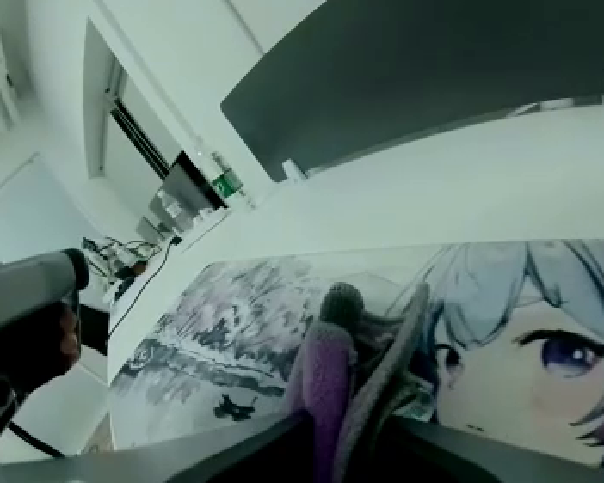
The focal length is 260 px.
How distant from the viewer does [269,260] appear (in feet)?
1.114

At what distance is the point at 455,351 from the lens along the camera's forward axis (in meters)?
0.105

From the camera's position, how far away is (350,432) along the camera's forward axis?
0.071 meters

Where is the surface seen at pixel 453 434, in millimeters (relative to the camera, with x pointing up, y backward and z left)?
(-59, -58, -46)

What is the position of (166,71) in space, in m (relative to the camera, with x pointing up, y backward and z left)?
(0.577, -0.787, 0.462)

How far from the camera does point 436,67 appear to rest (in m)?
0.301

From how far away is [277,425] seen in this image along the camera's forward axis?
0.078 metres

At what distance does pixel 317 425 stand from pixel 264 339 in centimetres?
13.4

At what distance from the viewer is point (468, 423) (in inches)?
2.96

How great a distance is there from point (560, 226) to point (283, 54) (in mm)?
475

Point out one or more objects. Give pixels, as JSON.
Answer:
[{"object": "purple cloth", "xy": [320, 370]}]

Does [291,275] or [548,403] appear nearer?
[548,403]

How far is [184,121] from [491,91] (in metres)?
0.952

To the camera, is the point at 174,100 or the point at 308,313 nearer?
the point at 308,313

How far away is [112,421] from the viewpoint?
0.262m

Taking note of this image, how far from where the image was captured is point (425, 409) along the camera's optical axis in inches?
3.75

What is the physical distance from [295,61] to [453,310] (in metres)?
0.464

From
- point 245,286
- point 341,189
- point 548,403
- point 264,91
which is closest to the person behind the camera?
point 548,403
